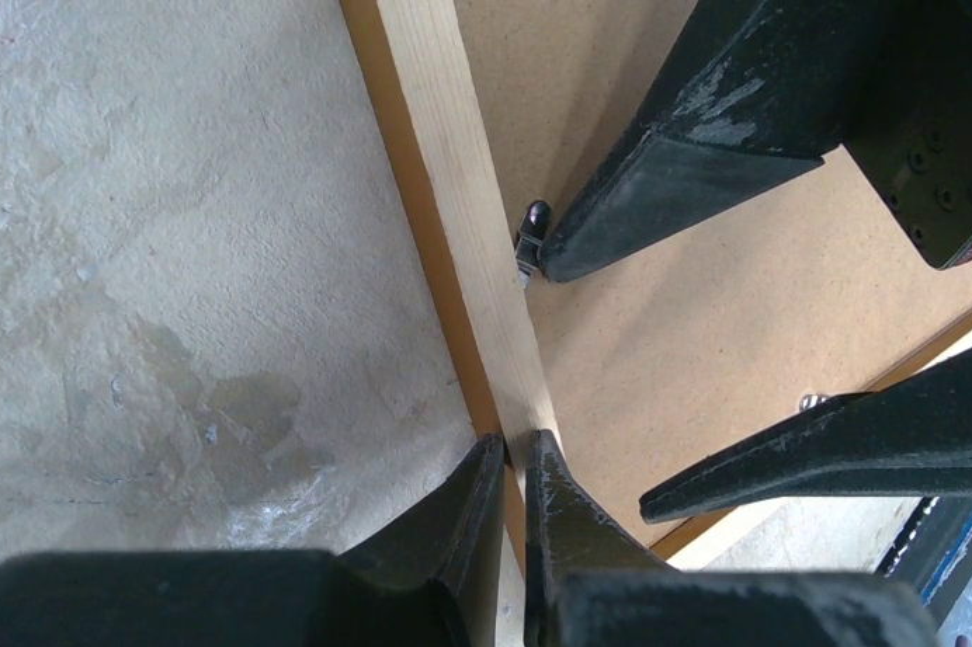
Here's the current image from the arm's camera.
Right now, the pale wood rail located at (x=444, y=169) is 0.068 m from the gripper tips.
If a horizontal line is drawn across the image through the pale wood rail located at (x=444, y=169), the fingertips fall below it.
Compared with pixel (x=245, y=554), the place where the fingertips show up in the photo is higher.
